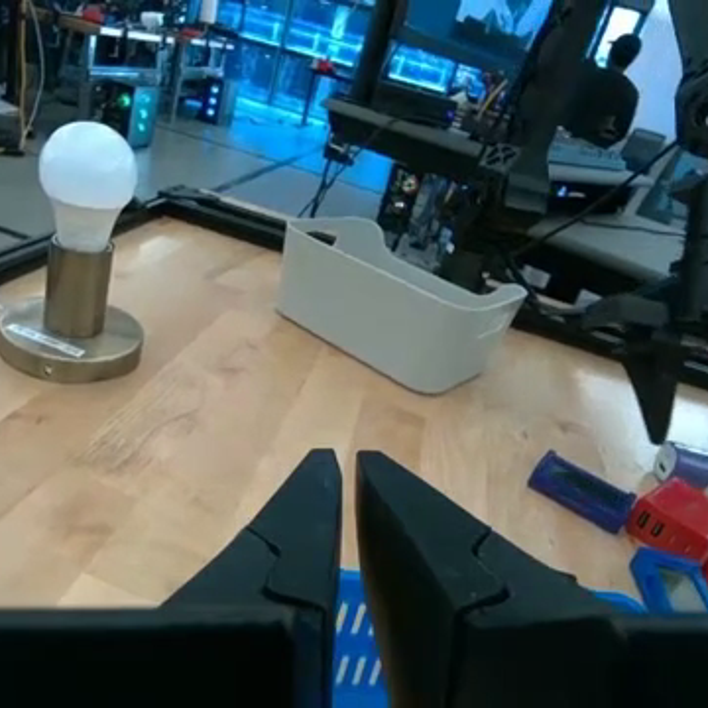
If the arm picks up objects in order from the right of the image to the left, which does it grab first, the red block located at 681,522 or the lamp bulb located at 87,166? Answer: the red block
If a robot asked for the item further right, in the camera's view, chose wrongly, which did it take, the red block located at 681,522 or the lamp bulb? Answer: the lamp bulb
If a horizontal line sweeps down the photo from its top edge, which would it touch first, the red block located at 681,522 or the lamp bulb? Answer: the lamp bulb
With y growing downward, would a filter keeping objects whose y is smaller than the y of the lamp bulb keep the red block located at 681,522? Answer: no
